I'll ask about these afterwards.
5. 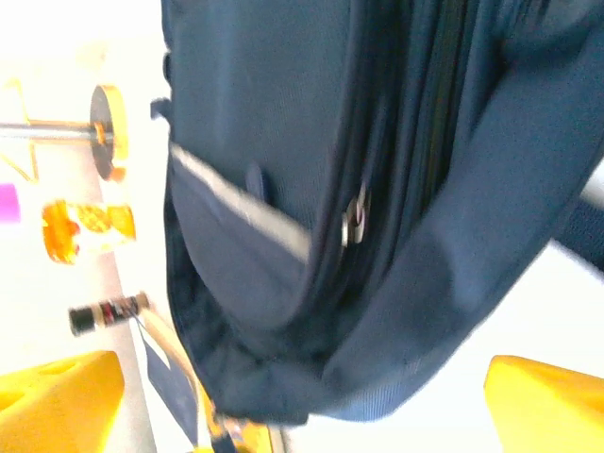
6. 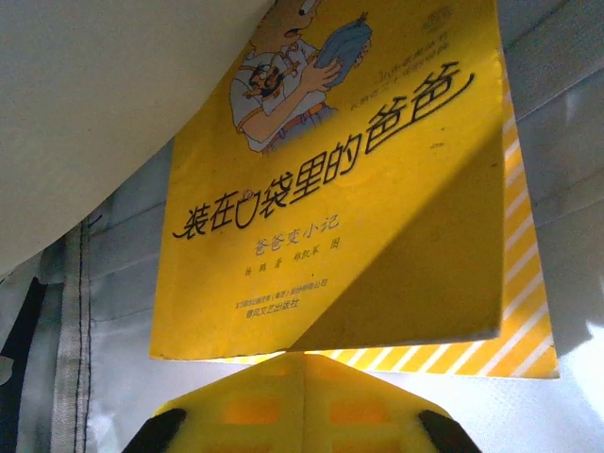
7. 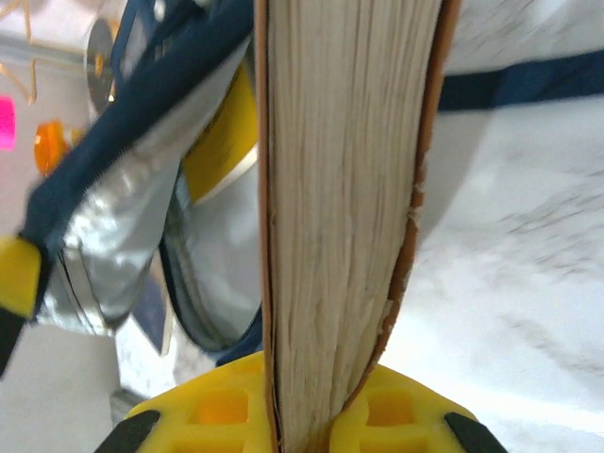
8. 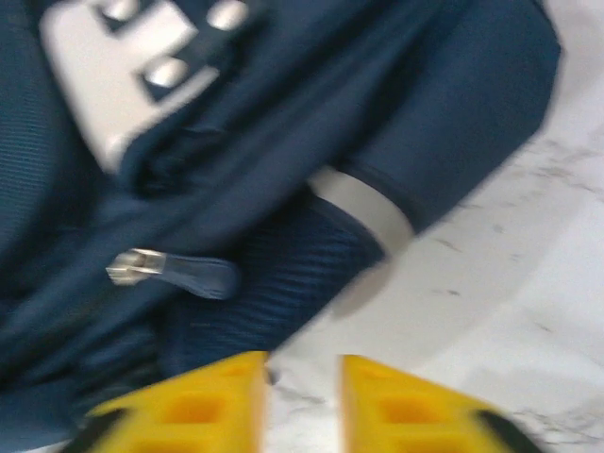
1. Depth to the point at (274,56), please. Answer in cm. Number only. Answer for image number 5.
17.0
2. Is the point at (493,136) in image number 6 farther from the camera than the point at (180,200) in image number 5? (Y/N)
N.
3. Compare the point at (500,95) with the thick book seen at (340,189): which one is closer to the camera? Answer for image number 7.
thick book seen at (340,189)
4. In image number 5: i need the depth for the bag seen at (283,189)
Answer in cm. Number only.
17.1
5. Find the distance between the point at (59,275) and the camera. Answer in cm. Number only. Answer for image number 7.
21.8
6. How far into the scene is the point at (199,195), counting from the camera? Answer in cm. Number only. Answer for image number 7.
42.2
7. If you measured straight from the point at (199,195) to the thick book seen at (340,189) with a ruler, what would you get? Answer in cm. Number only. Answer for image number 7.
38.2
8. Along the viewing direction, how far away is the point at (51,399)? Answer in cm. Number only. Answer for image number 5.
6.9
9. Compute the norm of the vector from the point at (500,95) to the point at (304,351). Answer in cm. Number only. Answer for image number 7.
21.2
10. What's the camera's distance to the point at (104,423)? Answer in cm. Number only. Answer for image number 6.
20.2
